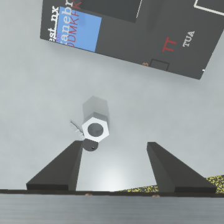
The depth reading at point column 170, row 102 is 22 cm.
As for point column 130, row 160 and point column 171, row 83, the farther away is point column 130, row 160.
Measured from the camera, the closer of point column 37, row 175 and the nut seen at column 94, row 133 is point column 37, row 175.
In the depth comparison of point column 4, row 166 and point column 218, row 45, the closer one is point column 218, row 45.
